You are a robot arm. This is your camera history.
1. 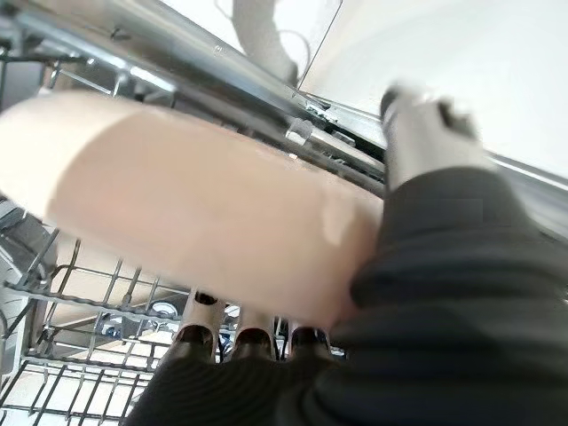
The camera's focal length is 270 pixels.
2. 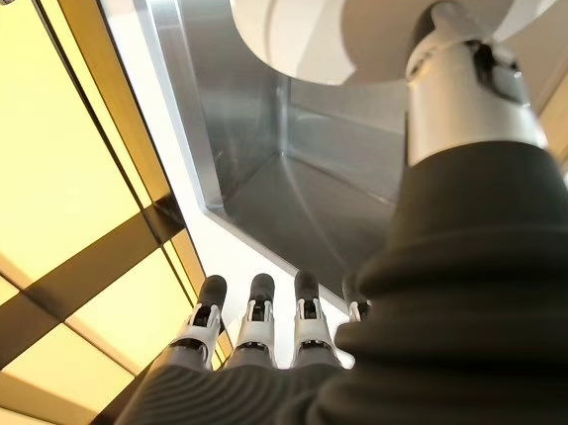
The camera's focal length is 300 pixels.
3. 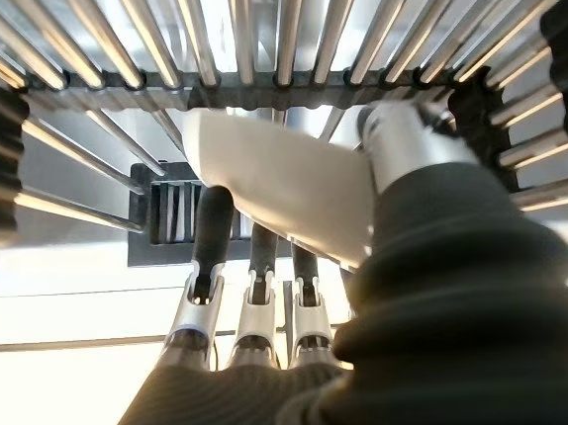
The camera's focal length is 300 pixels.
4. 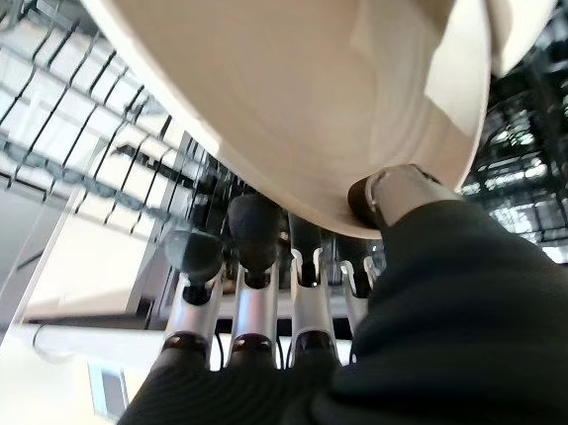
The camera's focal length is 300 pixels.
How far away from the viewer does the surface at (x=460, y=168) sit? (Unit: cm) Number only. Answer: 15.1
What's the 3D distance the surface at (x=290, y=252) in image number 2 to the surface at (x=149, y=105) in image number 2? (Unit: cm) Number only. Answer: 32.6
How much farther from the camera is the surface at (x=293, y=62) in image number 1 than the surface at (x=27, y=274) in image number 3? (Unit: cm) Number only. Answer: 37.5
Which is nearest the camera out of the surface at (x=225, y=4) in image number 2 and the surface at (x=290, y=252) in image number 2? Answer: surface at (x=225, y=4) in image number 2
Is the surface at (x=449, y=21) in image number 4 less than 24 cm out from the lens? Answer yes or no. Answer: Yes
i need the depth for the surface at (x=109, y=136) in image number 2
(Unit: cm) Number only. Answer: 51.5
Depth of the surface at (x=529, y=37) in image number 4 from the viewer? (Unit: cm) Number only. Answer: 15.1
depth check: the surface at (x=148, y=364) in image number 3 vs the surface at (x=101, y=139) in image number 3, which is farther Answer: surface at (x=148, y=364) in image number 3
